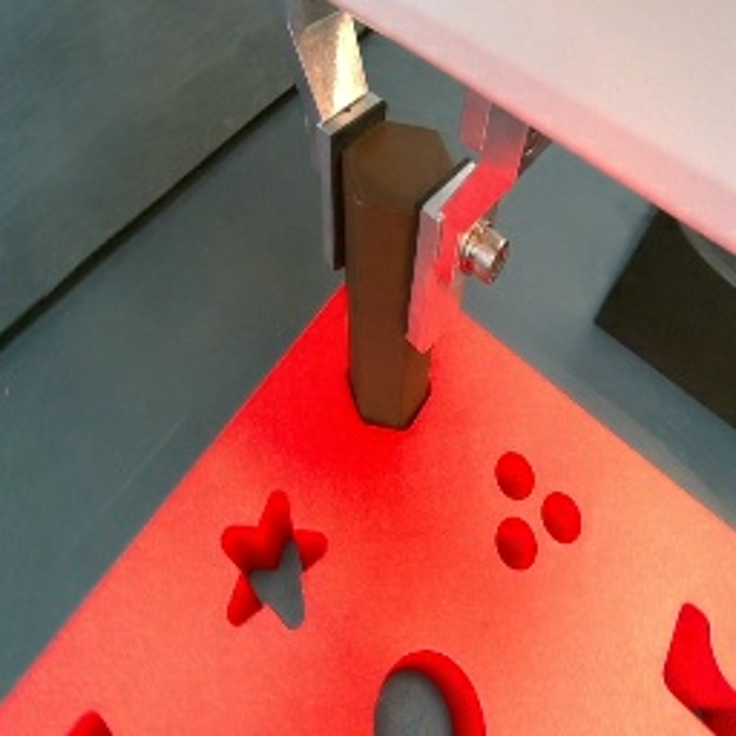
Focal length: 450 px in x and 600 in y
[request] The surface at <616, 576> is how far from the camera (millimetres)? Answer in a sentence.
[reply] The distance between the lens and the surface at <616, 576> is 157 mm.
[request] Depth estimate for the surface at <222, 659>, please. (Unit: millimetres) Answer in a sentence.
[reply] In camera coordinates, the surface at <222, 659> has a depth of 144 mm.
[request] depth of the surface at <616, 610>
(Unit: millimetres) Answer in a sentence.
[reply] The estimated depth of the surface at <616, 610> from the camera is 152 mm.
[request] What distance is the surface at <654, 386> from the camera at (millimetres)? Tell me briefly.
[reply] The surface at <654, 386> sits 251 mm from the camera.
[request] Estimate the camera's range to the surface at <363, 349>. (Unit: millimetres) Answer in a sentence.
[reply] As far as I can tell, the surface at <363, 349> is 151 mm from the camera.
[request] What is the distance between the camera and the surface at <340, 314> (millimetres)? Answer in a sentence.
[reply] The z-distance from the camera to the surface at <340, 314> is 204 mm.
